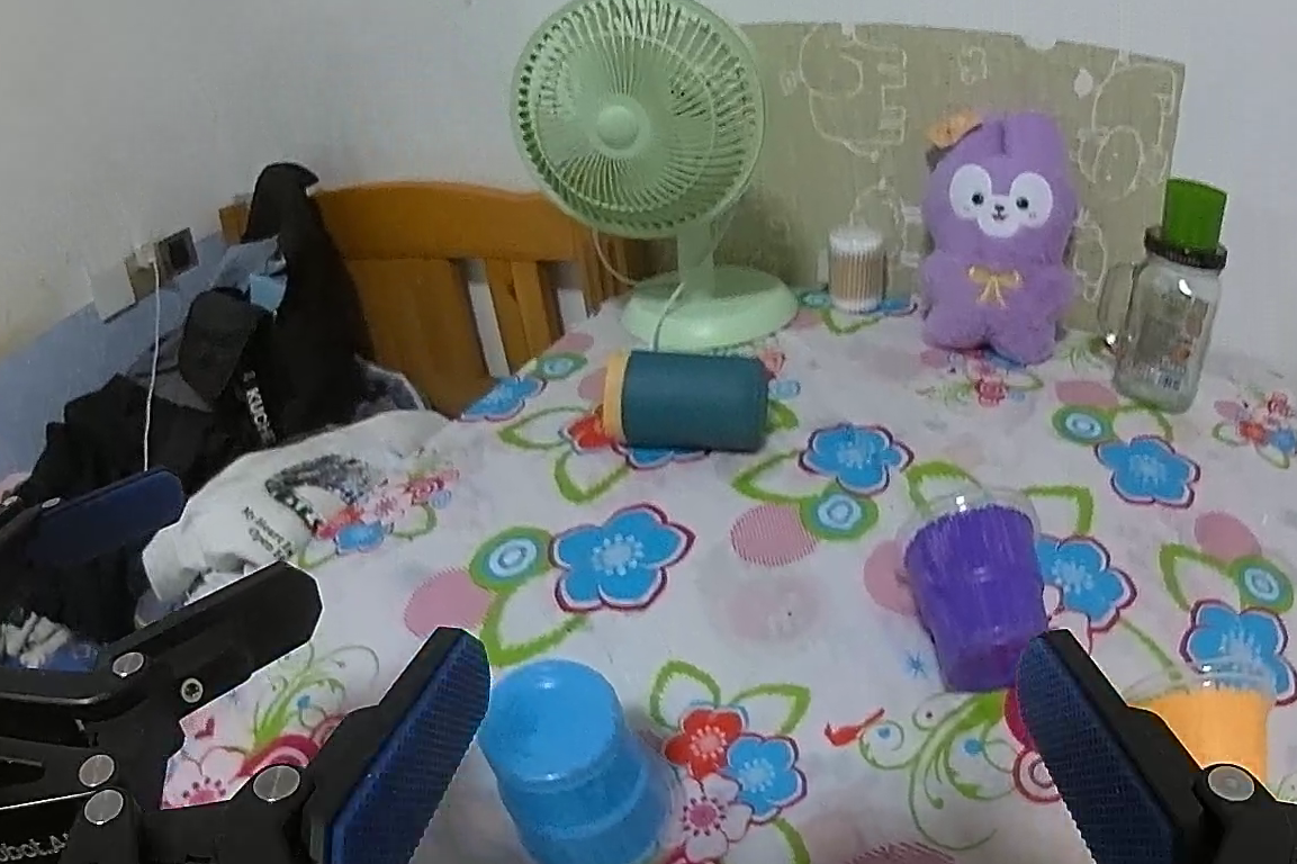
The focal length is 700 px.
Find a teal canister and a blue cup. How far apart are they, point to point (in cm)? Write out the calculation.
Teal canister: pixel (659, 398), depth ≈ 47.0 cm
Blue cup: pixel (585, 794), depth ≈ 21.0 cm
Offset in the image plane ≈ 15.1 cm
Depth offset = 47.0 - 21.0 = 26.0 cm
Distance = √(offset in the image plane² + depth offset²) = √(15.1² + 26.0²) = 30.1 cm
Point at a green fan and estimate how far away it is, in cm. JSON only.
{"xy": [635, 88], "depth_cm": 47.0}
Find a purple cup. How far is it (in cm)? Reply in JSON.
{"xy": [972, 550], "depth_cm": 30.8}
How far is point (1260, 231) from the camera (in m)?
0.513
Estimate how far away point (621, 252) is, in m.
0.760
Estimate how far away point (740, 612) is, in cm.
36.6
